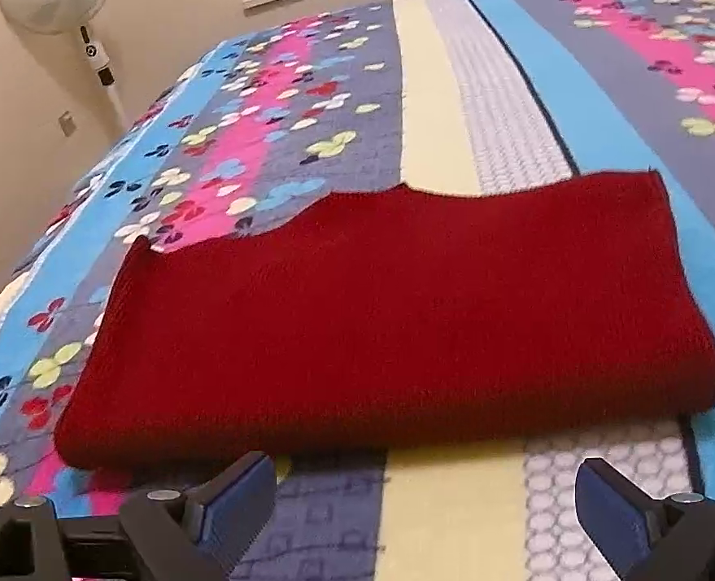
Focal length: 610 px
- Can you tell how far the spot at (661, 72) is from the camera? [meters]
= 0.856
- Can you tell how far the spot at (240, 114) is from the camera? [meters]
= 1.108
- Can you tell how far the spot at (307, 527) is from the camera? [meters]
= 0.379
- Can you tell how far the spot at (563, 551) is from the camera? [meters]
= 0.320
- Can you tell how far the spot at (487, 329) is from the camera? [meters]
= 0.422
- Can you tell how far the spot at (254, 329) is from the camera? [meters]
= 0.493
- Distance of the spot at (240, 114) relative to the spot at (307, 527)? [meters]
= 0.896
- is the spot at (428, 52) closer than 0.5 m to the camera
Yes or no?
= no
